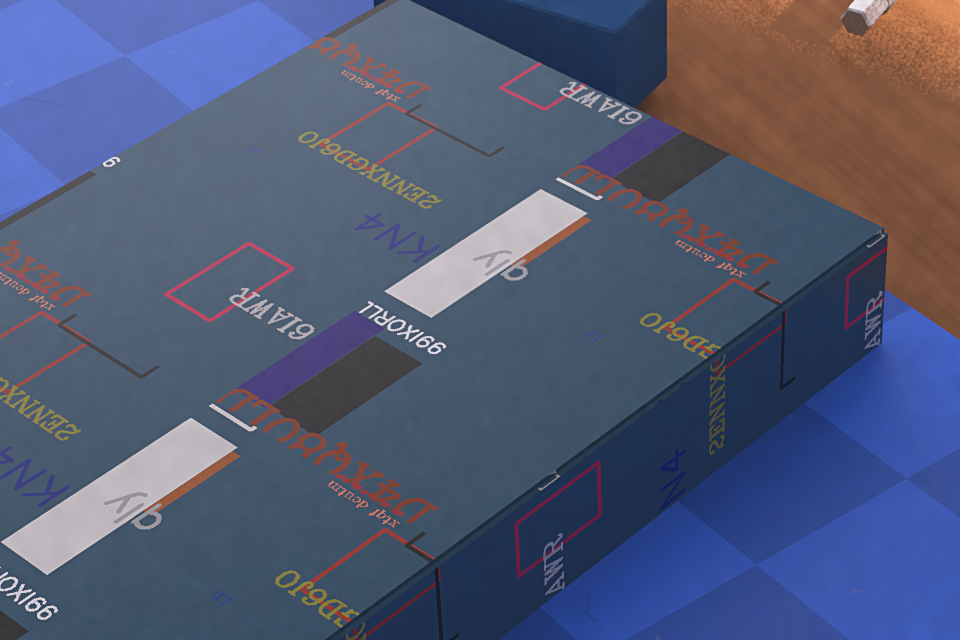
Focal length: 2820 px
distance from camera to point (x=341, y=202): 54 cm
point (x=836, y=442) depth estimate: 52 cm
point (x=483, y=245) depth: 53 cm
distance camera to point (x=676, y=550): 50 cm
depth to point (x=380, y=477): 48 cm
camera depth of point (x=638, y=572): 50 cm
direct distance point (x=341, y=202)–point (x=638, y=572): 10 cm
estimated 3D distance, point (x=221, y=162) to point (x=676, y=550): 12 cm
